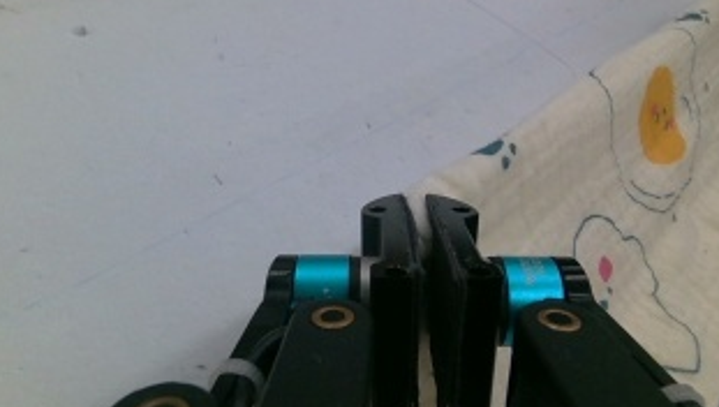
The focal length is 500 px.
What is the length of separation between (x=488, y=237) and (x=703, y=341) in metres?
0.081

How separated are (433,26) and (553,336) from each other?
0.752 ft

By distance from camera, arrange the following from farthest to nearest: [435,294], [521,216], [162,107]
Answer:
[162,107], [521,216], [435,294]

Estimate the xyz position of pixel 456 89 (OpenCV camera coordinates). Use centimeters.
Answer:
(4.5, -5.3, 23.2)

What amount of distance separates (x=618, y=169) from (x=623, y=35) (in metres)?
0.153

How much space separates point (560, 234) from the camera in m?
0.166

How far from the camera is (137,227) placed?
0.506 ft

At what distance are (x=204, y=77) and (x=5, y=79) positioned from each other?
0.231 ft

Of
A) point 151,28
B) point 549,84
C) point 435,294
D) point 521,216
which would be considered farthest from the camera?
point 549,84

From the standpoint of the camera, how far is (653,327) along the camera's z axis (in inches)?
6.35

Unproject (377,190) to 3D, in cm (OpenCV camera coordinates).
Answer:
(0.7, -0.5, 18.2)

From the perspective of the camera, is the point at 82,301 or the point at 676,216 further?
the point at 676,216

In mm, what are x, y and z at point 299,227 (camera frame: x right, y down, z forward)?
(-20, 8, 165)

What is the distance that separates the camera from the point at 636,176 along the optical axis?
193 mm

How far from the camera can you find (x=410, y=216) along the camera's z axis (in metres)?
0.105

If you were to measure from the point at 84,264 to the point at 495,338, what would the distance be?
4.70 inches

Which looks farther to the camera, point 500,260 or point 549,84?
point 549,84

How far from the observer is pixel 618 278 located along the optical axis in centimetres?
17.1

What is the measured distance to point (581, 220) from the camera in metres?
0.172

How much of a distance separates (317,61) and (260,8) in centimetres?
4.9

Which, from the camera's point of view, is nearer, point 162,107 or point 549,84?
point 162,107

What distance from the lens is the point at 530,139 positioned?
0.161m

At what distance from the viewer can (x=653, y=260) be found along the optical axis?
7.08 inches
